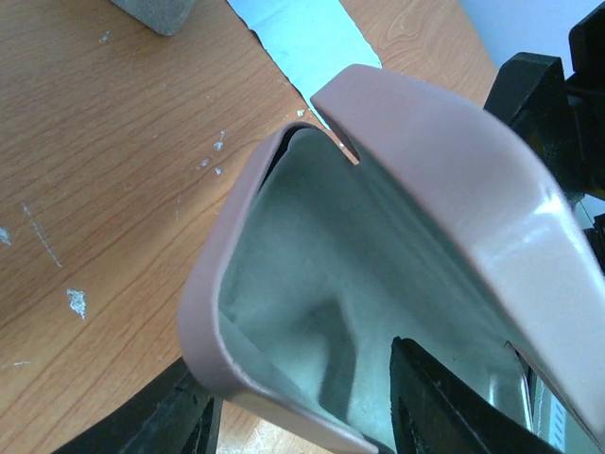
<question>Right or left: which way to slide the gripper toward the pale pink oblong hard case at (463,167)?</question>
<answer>Right</answer>
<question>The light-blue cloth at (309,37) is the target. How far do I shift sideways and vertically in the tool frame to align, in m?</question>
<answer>0.004 metres to the right / 0.088 metres up</answer>
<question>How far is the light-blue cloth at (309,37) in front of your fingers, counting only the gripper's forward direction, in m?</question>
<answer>0.275 metres</answer>
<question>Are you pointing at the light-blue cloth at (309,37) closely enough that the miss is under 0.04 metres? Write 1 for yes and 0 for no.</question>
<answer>0</answer>
